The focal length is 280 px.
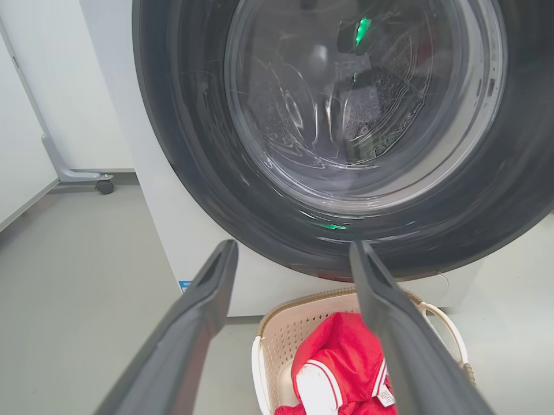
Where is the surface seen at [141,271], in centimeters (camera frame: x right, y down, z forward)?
(-34.1, 16.4, 73.4)

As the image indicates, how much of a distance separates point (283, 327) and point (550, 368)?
0.506 m

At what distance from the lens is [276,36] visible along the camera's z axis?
0.338m

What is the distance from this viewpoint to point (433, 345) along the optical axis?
0.059 metres

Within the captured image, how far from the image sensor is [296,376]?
1.261 feet

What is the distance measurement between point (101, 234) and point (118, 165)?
0.355 meters

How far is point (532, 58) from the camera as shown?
0.267 m

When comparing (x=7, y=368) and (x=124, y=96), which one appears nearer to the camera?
(x=124, y=96)

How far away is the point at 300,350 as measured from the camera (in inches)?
16.17

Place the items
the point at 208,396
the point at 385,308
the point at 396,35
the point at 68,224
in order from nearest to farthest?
the point at 385,308 → the point at 396,35 → the point at 208,396 → the point at 68,224

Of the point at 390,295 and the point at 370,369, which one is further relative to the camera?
the point at 370,369

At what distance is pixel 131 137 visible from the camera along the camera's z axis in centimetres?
38.4

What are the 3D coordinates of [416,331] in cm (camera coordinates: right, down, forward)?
(3.3, 2.9, 6.2)

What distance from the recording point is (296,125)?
397 millimetres

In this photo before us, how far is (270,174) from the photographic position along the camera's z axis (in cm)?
40.8

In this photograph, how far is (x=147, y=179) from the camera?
0.416 metres

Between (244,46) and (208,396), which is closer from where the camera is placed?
(244,46)

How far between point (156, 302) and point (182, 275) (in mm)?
196

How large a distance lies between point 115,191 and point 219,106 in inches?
36.74

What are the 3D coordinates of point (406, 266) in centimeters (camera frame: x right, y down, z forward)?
(17.1, 7.8, 35.9)

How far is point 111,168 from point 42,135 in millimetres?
229

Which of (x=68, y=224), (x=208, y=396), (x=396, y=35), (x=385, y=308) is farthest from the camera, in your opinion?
(x=68, y=224)

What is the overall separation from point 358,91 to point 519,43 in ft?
0.571
